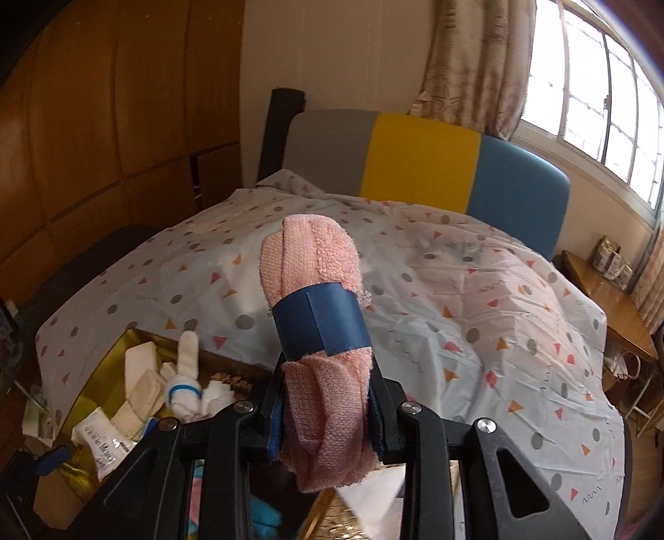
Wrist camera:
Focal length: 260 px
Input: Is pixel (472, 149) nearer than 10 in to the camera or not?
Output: Nope
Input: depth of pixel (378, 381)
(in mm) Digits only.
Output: 93
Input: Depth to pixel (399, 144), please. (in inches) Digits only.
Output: 29.8
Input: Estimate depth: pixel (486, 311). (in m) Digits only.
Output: 0.436
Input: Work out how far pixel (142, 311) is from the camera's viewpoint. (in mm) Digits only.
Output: 425
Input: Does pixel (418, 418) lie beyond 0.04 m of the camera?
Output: Yep
